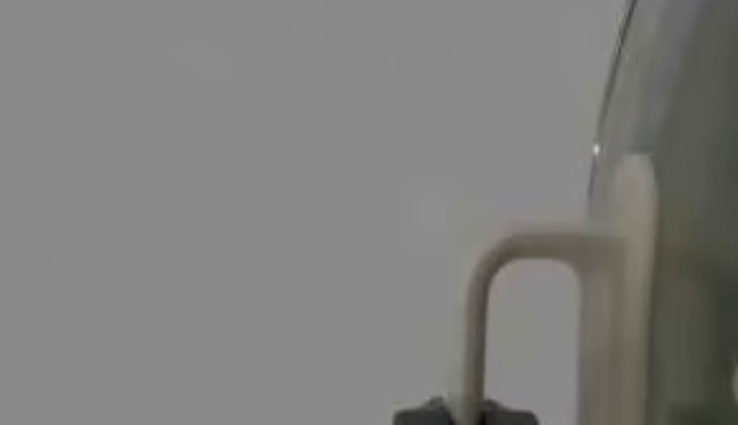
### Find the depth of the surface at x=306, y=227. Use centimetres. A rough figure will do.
55

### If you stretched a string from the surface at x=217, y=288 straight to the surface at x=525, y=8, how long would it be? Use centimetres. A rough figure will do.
27

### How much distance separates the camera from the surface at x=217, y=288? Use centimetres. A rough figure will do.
55

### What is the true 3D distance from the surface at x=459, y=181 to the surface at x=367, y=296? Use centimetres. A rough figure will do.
10

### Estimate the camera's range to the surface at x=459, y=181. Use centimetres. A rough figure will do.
55

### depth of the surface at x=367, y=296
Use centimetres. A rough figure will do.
54

